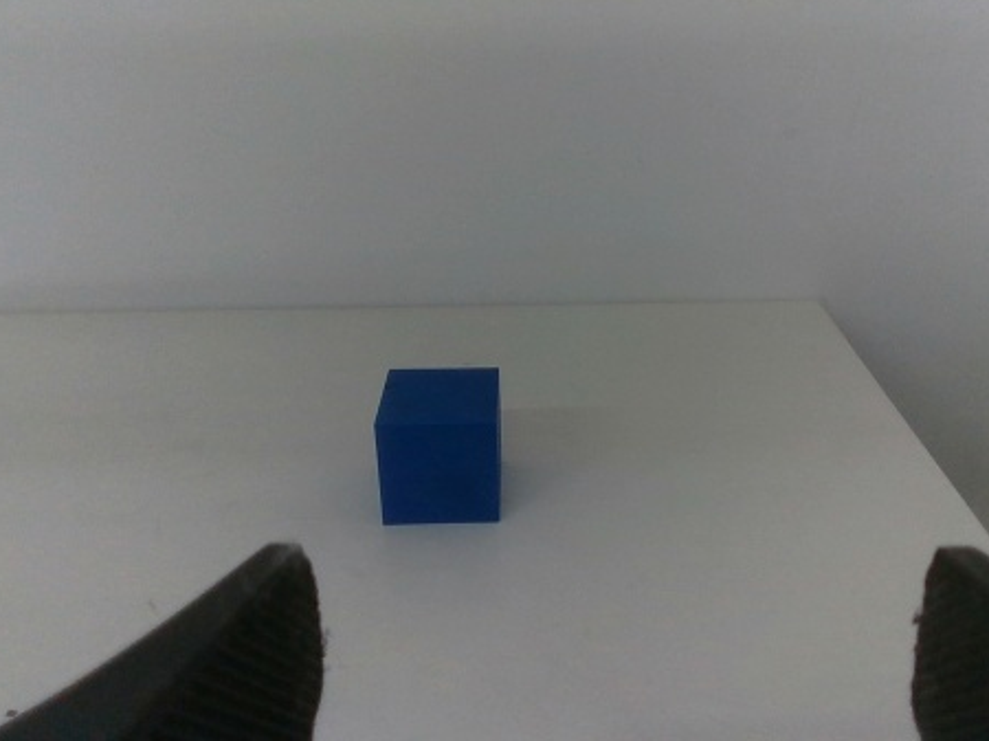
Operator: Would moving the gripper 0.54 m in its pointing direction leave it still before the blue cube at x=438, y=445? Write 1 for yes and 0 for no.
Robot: 0
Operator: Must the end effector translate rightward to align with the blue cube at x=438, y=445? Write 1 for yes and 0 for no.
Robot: 0
